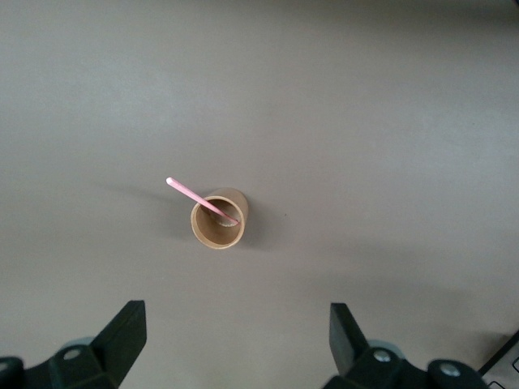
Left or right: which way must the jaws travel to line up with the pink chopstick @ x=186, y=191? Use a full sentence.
Compared with the jaws, the pink chopstick @ x=186, y=191 is off to the left.
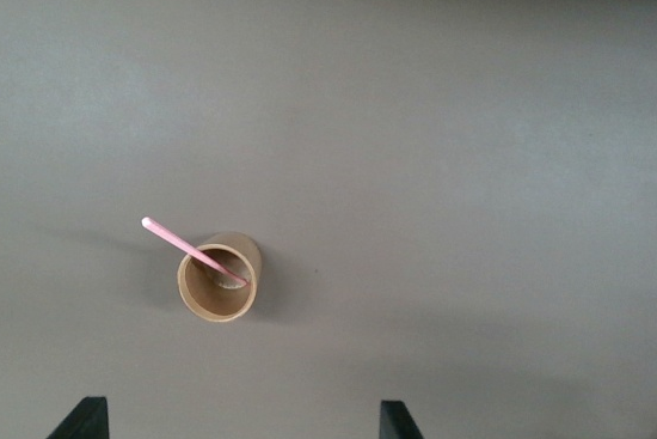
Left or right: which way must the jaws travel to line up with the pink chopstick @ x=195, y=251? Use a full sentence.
Compared with the jaws, the pink chopstick @ x=195, y=251 is off to the left.
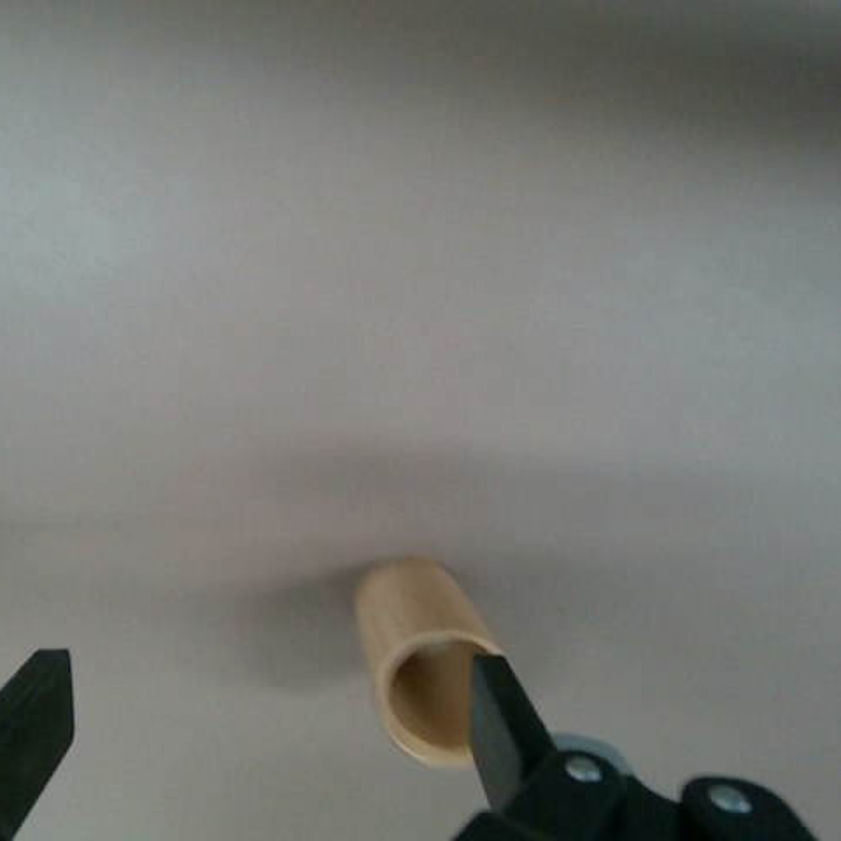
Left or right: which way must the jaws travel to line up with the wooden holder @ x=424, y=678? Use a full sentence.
Compared with the jaws, the wooden holder @ x=424, y=678 is off to the right.
